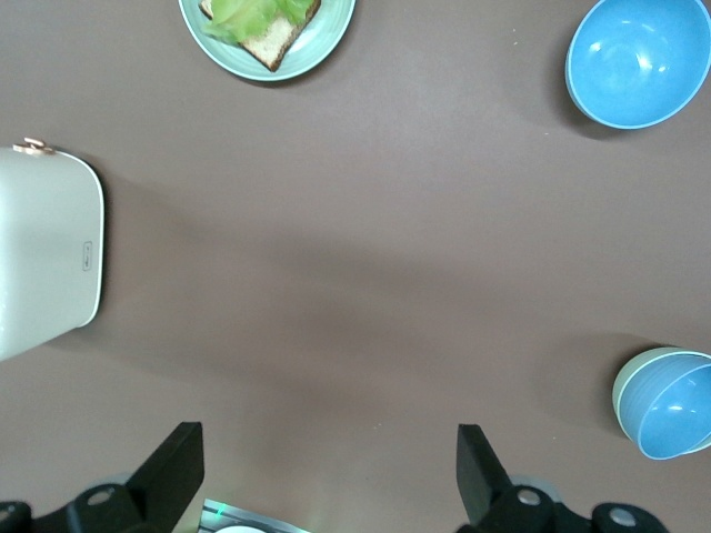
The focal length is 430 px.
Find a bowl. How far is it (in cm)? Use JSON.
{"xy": [662, 388], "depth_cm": 47.0}
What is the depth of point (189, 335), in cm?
59.6
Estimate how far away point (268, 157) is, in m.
0.526
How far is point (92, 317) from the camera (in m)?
0.586
